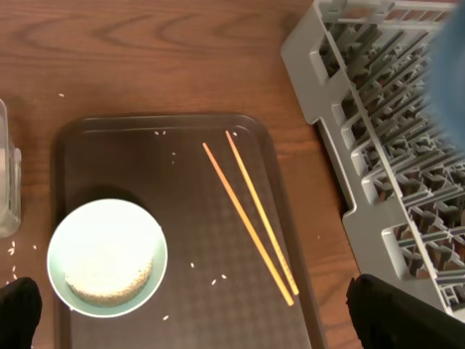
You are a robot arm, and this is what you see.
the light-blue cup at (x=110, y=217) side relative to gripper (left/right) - Left
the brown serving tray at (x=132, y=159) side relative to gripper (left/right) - Left
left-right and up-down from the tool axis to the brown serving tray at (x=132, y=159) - Left: 84 millimeters / down: 91 millimeters
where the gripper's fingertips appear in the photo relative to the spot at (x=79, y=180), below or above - Below
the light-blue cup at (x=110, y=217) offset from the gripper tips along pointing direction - 234 millimeters
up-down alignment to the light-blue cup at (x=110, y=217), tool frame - Down: 126 millimeters
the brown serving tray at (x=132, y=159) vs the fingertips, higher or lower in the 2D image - Higher
